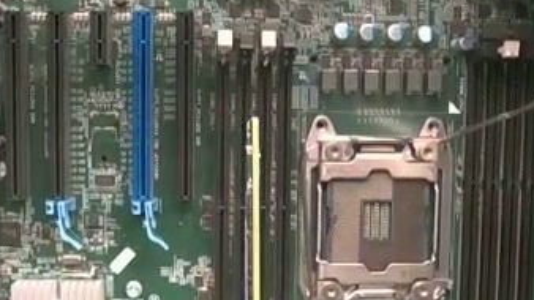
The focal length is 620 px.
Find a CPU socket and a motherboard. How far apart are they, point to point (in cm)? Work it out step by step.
CPU socket: pixel (375, 228), depth ≈ 31.4 cm
Motherboard: pixel (128, 49), depth ≈ 30.8 cm
Gap in the image plane ≈ 15.2 cm
Depth gap = 31.4 − 30.8 = 0.6 cm
Straight-line distance = √(gap in the image plane² + depth gap²) = √(15.2² + 0.6²) = 15.2 cm
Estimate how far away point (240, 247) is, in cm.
31.2
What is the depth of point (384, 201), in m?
0.314
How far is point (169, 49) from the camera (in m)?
0.308
